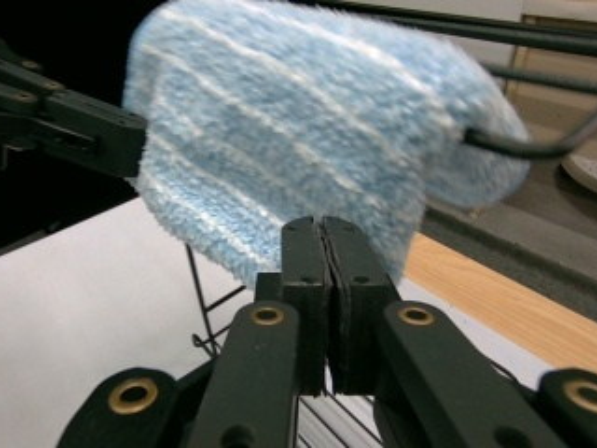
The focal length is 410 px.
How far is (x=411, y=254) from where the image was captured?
0.485m

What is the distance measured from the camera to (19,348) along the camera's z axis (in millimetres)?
367

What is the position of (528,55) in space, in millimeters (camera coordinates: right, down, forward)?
(661, -486, 1183)

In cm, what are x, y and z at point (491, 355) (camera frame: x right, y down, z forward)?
(16.7, 11.4, 35.7)

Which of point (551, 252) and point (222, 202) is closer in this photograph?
point (222, 202)

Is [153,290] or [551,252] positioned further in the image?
[551,252]

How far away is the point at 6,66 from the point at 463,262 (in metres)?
0.454

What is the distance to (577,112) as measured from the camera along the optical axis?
116.7cm

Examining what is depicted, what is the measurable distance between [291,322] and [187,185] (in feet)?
0.355

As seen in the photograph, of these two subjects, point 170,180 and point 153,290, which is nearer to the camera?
point 170,180

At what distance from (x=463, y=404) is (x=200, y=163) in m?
0.130

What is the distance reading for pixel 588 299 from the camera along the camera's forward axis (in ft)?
3.887

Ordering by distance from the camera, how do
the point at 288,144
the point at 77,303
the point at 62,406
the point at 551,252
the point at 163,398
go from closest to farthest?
1. the point at 163,398
2. the point at 288,144
3. the point at 62,406
4. the point at 77,303
5. the point at 551,252

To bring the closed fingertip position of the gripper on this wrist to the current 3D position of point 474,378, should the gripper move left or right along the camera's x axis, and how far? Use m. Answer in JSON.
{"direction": "right", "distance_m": 0.019}

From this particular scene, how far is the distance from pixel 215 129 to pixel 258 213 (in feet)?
0.116

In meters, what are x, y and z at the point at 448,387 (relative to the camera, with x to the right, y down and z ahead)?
(0.019, 0.021, 0.052)

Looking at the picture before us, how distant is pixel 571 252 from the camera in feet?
4.403

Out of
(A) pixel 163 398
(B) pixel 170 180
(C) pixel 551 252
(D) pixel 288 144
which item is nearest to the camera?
(A) pixel 163 398

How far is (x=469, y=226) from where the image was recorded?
1.466m

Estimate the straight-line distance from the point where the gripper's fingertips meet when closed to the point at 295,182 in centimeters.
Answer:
3.5

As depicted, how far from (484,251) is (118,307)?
4.085 feet

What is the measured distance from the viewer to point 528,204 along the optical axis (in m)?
1.562

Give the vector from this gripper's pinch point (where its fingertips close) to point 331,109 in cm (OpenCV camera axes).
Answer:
(0.6, -4.2, 1.5)

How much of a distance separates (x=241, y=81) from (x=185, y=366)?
0.929ft

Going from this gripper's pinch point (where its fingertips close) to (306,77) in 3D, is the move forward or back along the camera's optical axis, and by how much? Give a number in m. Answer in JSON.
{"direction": "forward", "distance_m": 0.019}

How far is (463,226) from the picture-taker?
146.7 centimetres

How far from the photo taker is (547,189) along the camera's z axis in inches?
64.62
